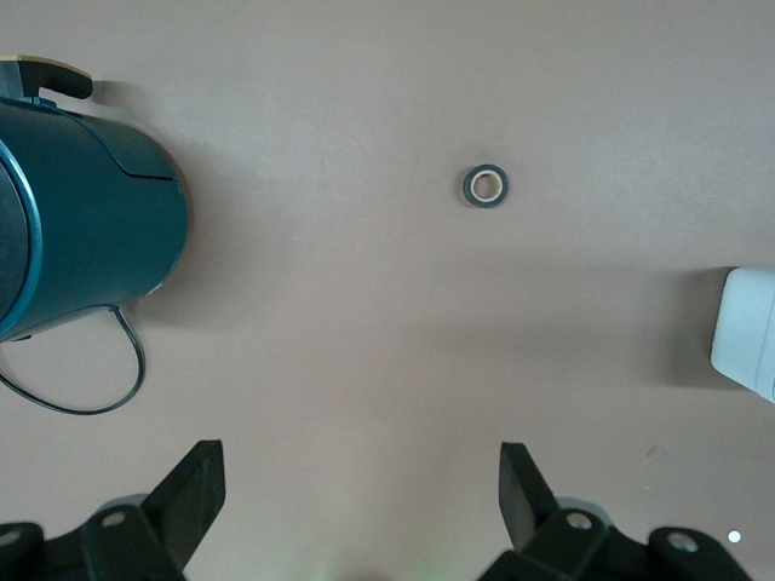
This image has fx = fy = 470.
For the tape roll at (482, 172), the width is 55 mm.
